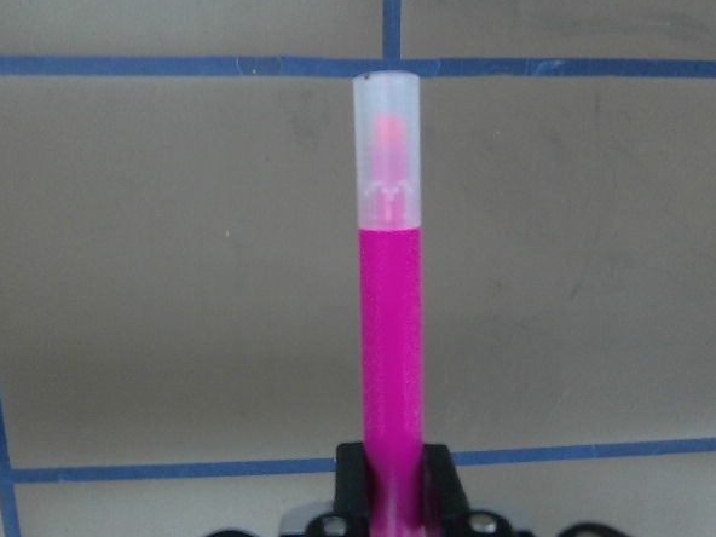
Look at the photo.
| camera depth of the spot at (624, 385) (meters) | 0.37 |
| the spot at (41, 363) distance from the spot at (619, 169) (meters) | 0.37 |
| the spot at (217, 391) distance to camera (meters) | 0.35 |
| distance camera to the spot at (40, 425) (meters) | 0.34 |
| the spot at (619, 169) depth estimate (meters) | 0.34 |
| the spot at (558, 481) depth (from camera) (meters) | 0.38 |
